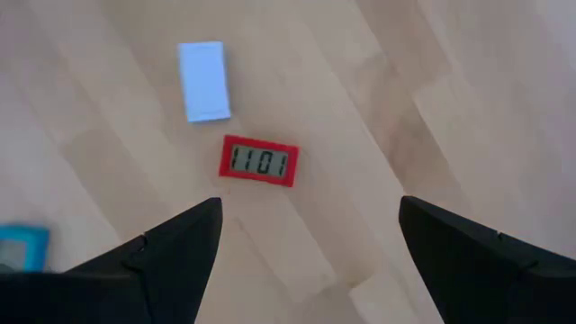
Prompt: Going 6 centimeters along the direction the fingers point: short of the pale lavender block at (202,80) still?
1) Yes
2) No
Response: 1

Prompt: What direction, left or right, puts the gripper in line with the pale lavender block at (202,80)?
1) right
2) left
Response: 2

